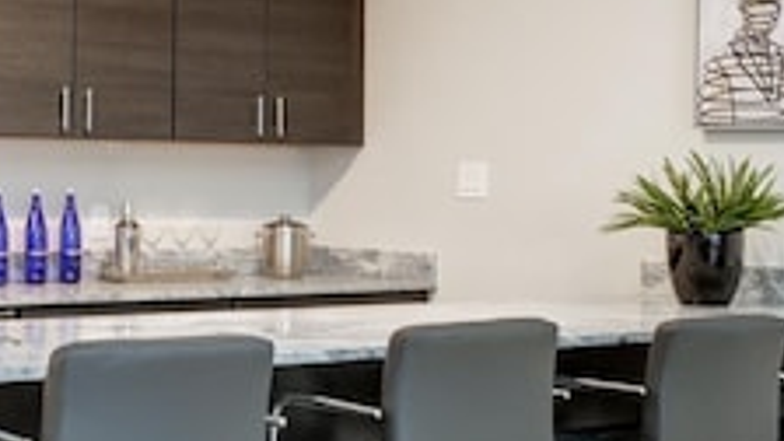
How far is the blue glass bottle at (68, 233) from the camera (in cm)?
580.9
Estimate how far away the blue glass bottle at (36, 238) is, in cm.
573.0
